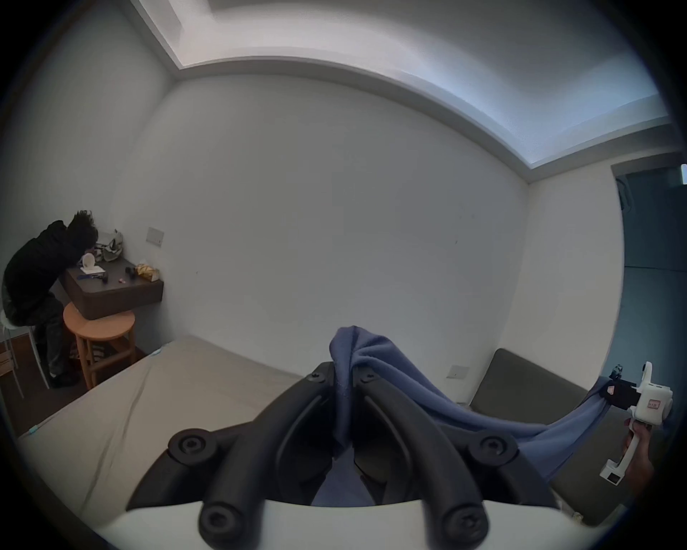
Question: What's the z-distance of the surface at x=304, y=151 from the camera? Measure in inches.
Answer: The surface at x=304, y=151 sits about 37.8 inches away.

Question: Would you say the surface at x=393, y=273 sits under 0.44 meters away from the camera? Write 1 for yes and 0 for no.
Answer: 0

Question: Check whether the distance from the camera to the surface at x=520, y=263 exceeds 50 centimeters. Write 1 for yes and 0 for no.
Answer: 1

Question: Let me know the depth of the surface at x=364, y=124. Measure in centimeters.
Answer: About 97.7 centimeters from the camera.

